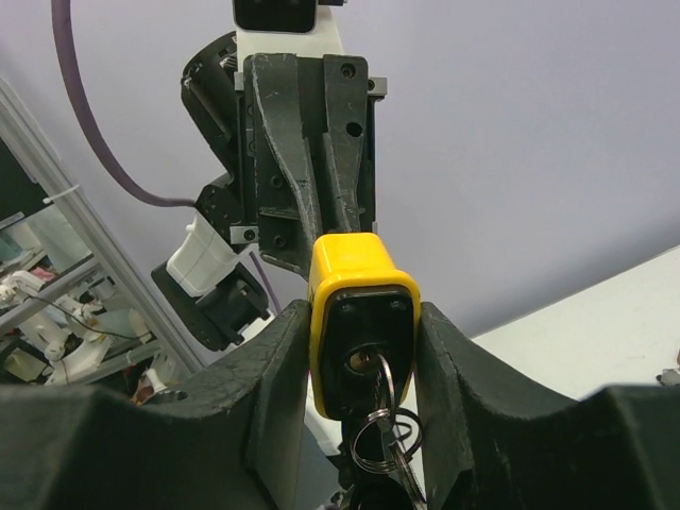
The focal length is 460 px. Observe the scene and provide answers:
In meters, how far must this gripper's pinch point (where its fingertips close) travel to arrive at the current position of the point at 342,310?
0.032

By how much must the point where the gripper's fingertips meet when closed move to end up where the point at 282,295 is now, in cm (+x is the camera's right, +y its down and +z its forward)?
(-10.8, 5.4, 67.6)

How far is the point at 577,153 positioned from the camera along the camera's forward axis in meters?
0.773

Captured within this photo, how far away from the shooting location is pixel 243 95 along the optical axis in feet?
0.763

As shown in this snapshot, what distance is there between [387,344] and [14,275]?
1354 mm

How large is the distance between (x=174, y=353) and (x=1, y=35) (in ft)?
1.664

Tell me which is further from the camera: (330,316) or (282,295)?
(282,295)

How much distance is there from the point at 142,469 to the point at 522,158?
813mm

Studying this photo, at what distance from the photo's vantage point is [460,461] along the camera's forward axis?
0.231 feet

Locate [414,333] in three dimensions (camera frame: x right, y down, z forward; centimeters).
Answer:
(2.0, 2.1, 12.1)

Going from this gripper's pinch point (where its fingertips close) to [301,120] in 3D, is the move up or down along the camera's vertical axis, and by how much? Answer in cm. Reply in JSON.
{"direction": "up", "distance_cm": 7.9}

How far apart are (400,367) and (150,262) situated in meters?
0.701

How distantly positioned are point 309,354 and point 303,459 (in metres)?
0.733

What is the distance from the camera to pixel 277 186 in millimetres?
224

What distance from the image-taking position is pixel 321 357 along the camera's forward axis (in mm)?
122

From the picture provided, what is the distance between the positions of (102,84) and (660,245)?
1.010 meters

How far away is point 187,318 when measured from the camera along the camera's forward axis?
1.817 ft

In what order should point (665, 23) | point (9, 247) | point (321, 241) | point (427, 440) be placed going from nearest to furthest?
point (427, 440) → point (321, 241) → point (665, 23) → point (9, 247)

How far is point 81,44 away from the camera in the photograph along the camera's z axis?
0.613 m

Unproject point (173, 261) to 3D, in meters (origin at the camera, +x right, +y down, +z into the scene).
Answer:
(-0.181, 0.008, 0.519)

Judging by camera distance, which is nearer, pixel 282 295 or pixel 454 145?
pixel 454 145

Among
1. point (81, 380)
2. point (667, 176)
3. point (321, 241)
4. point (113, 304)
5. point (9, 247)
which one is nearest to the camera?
point (321, 241)

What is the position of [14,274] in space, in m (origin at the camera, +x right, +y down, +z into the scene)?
(-0.817, 0.050, 1.205)

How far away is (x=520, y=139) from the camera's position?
29.53 inches

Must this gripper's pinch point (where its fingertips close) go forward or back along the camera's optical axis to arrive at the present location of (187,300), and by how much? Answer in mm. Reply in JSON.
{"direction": "forward", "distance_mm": 396}

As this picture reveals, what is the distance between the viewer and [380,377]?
0.120 m

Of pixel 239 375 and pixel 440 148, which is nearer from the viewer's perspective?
pixel 239 375
